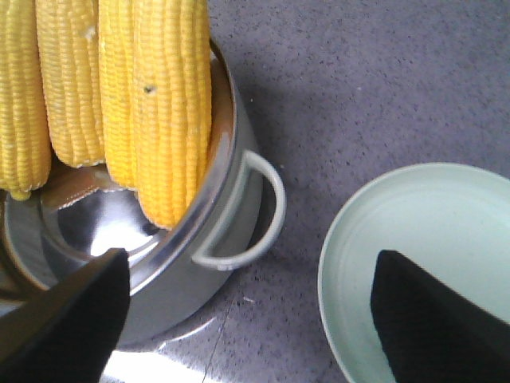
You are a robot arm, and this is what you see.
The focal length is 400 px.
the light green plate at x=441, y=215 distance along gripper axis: 18 centimeters
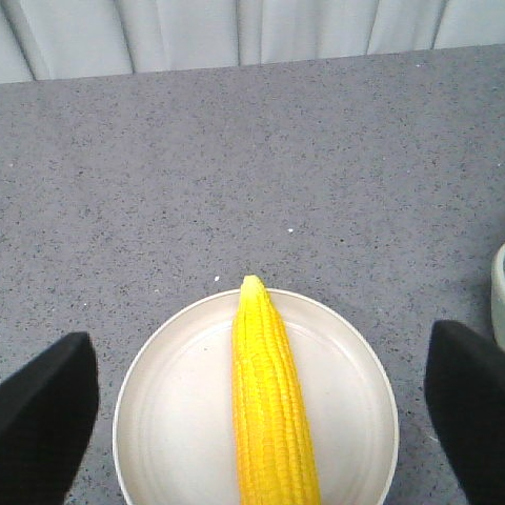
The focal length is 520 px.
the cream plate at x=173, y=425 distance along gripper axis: 20 centimeters
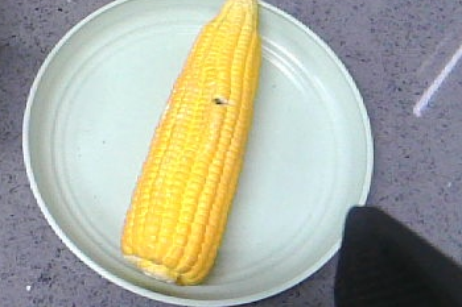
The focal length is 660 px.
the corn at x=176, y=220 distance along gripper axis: 17 centimeters
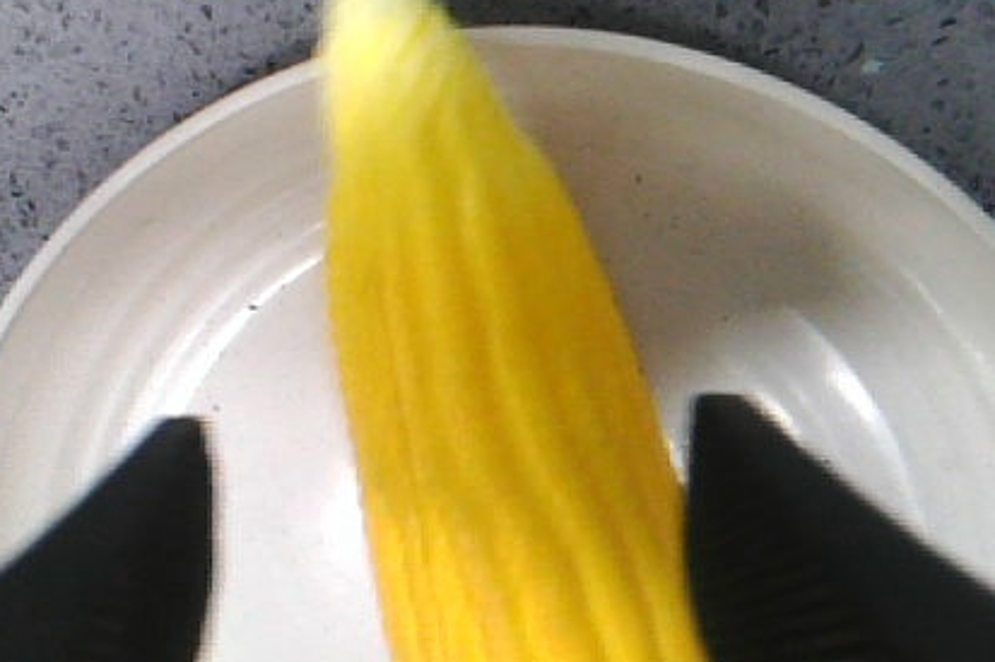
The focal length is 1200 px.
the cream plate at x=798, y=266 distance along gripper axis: 7 centimeters
